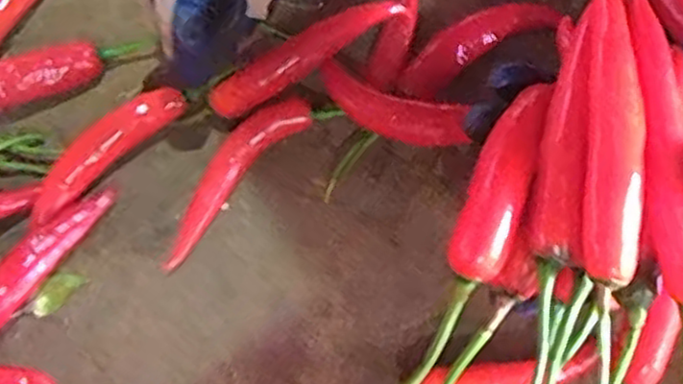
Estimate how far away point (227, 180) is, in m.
0.38
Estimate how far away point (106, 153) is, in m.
0.38
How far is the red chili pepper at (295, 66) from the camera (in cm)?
39.1
